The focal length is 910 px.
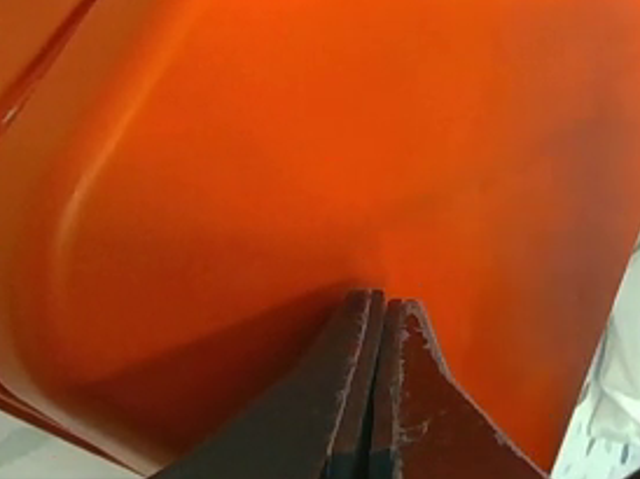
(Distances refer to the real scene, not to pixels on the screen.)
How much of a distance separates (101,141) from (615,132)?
0.17 meters

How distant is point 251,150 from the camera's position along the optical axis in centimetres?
12.4

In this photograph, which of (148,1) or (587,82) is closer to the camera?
(148,1)

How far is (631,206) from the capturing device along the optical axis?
0.839 feet

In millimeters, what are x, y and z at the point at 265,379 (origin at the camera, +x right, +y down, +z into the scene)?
(-8, 20, 137)

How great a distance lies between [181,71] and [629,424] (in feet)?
1.37

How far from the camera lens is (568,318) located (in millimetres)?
232

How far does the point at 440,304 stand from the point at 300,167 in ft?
0.18

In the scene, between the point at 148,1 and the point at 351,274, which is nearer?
the point at 148,1

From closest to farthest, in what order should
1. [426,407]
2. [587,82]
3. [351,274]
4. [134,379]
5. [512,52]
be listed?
[426,407]
[134,379]
[351,274]
[512,52]
[587,82]

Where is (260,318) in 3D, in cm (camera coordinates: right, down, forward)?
(-0.8, 1.1, 13.3)

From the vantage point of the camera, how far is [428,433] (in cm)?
8.9

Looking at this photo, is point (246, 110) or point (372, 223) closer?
point (246, 110)

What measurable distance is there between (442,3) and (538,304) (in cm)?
8.8

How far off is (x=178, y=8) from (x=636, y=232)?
18.9cm

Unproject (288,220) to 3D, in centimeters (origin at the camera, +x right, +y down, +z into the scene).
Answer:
(-0.4, -0.3, 13.4)

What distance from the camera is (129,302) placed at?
0.371 feet

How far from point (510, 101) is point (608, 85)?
5.4 centimetres

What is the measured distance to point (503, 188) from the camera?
18.8cm

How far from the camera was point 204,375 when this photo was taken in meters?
0.13

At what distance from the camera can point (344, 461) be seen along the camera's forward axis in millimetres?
83

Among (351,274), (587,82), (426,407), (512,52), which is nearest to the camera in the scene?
(426,407)

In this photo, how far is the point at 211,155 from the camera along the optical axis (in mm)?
118
